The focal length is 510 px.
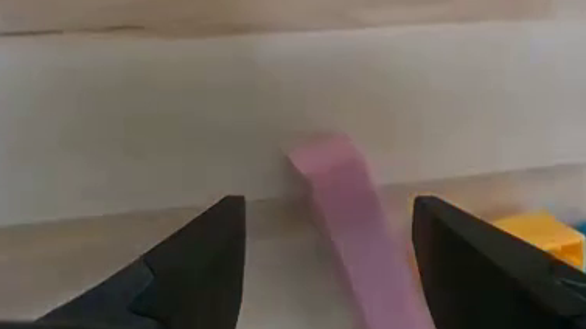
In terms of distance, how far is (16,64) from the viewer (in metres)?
0.12

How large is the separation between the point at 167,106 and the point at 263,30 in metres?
0.03

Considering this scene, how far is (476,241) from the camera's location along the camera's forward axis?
0.08m

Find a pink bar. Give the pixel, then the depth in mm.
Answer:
[362,250], 141 mm

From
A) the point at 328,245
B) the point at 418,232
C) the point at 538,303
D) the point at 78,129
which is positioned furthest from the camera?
the point at 328,245

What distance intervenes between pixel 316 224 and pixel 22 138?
8.0 centimetres

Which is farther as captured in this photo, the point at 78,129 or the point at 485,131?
the point at 485,131

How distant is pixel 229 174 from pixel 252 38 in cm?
3.7

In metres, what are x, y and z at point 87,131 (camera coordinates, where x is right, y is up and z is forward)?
(-0.052, 0.008, 0.126)

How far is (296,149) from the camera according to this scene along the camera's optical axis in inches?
5.41

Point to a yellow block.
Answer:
[533,236]

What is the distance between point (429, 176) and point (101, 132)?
0.301 ft

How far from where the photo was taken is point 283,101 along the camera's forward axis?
0.13 metres

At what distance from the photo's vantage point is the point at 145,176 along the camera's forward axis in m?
0.13

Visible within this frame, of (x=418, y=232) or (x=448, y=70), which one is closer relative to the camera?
(x=418, y=232)

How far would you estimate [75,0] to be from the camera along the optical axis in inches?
4.57

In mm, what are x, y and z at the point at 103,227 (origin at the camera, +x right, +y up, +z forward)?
(-50, -17, 134)

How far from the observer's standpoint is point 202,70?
0.416 ft

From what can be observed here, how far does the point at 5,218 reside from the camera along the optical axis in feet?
0.42
